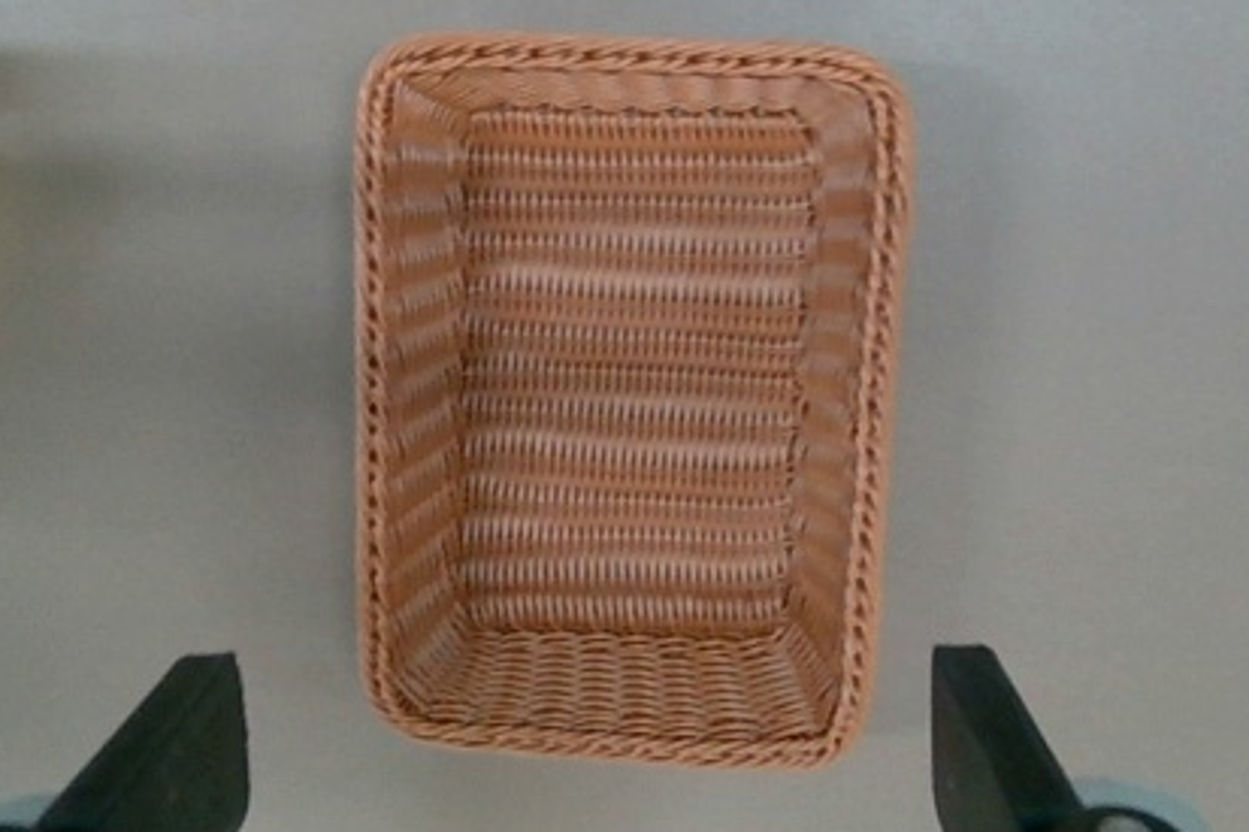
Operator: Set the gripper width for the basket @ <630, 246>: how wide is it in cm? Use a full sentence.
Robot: The basket @ <630, 246> is approximately 24.1 cm in width.
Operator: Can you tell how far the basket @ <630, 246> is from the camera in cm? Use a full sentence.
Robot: The basket @ <630, 246> has a depth from the camera of 57.8 cm.
